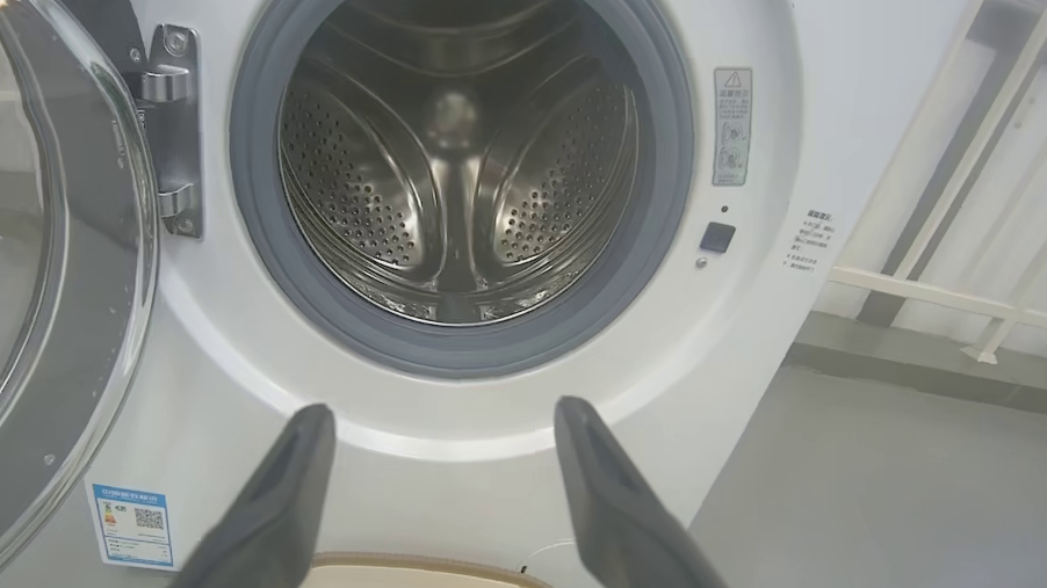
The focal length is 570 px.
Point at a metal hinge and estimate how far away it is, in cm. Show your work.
Pixel: (168, 79)
Opposite edges: (166, 24), (173, 233)
Span in pixels = sqrt((173 - 166)^2 + (233 - 24)^2) = 209 px
Real span ≈ 13.7 cm
Distance = focal length * real span / span in pixels = 570 * 13.7 / 209 = 37.4 cm
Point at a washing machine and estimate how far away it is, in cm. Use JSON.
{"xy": [189, 172], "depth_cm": 39.5}
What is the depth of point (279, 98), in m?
0.38
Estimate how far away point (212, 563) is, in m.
0.07
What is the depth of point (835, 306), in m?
1.60
